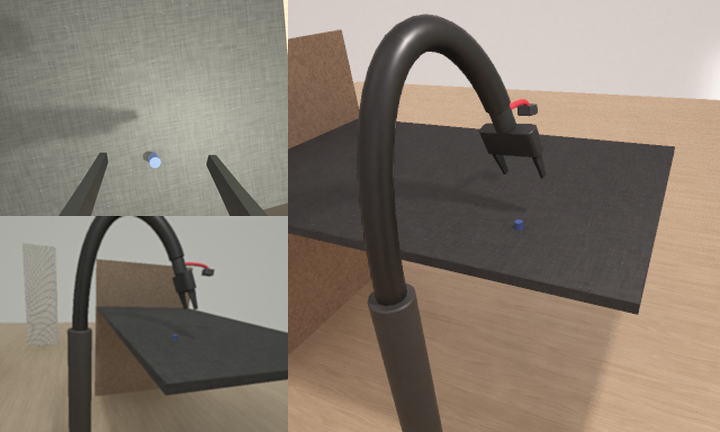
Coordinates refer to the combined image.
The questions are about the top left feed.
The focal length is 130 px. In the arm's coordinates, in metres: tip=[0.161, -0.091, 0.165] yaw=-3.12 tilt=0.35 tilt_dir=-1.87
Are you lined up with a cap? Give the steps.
Cap: pixel (154, 160)
Spot straight below the gripper: (145, 129)
Offset right in the picture ≈ 0.015 m
Offset up in the picture ≈ -0.051 m
Picture right, in the arm's axes = (cos(yaw), sin(yaw)) = (cos(-3.12), sin(-3.12)) = (-1.000, -0.022)
Picture up, in the arm's axes = (-sin(yaw), cos(yaw)) = (0.022, -1.000)
Move = offset right × picture right + offset up × picture up = 0.015 × (-1.000, -0.022) + (-0.051) × (0.022, -1.000) = (-0.016, 0.051) m
New position = tip + move = (0.161, -0.091) + (-0.016, 0.051) = (0.145, -0.040) m
Distance to move = √((-0.016)² + 0.051²) = 0.053 m
Lined up (within 0.02 m)? 0.053 ≥ 0.02, so no
